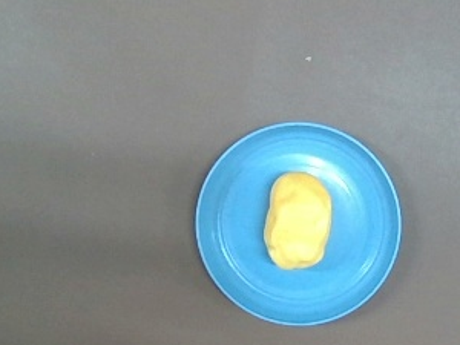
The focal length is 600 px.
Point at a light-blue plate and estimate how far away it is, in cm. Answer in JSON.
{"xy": [324, 292], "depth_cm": 59.3}
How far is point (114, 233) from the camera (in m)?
0.60
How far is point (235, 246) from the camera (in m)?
0.59
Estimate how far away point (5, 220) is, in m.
0.60
